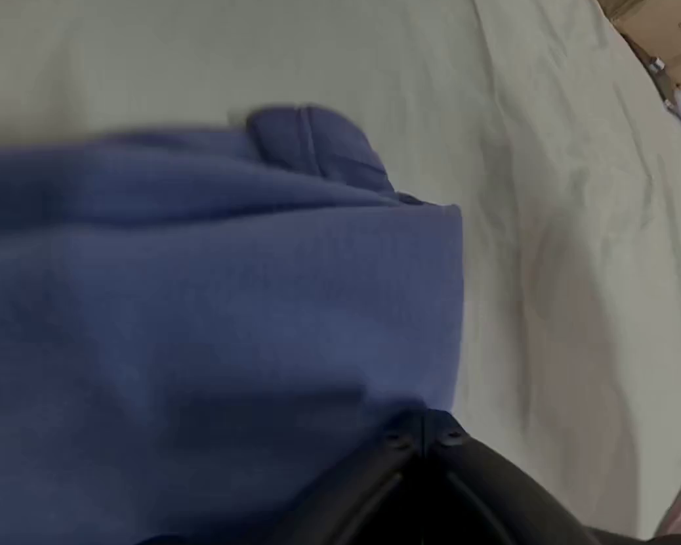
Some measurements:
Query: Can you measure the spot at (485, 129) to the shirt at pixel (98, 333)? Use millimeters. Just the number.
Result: 179
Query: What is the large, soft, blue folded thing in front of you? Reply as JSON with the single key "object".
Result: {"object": "folded piece of fabric, likely a garment"}
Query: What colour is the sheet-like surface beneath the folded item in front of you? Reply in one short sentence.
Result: The surface is a pale cream or off-white colour.
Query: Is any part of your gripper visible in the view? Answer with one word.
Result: Yes
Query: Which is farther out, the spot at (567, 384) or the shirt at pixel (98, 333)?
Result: spot at (567, 384)
